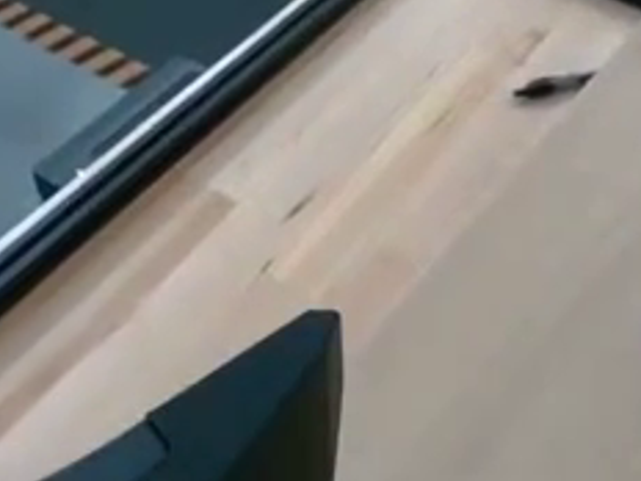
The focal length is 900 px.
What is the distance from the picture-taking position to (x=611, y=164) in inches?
15.86

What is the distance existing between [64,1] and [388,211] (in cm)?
155.5

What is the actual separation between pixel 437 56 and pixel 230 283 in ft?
0.84

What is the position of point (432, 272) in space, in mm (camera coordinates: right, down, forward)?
(46, 13, 365)

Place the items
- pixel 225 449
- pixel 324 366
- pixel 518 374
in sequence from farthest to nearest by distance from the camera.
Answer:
1. pixel 518 374
2. pixel 324 366
3. pixel 225 449

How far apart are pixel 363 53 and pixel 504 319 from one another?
371 mm

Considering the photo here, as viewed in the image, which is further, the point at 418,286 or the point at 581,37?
the point at 581,37

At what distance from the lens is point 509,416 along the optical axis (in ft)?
1.06

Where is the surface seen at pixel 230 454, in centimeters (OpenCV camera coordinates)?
(-0.7, 1.6, 7.1)

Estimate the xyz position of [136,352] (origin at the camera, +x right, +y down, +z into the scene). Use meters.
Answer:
(-0.099, 0.061, 0.510)

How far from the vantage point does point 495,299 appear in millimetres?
355

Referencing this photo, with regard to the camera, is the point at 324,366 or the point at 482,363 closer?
the point at 324,366

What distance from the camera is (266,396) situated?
0.08 meters

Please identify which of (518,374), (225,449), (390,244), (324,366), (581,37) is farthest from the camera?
(581,37)

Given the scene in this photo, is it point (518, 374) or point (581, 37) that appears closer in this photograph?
point (518, 374)

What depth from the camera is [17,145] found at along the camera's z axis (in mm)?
1673

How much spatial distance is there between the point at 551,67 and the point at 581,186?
0.982 feet

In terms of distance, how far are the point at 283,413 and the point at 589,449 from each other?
263mm

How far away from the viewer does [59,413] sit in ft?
1.60

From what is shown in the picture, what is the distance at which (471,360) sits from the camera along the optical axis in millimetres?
338

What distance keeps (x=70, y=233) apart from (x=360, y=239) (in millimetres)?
173

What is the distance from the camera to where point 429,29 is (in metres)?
0.69

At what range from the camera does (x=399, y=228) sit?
568 mm
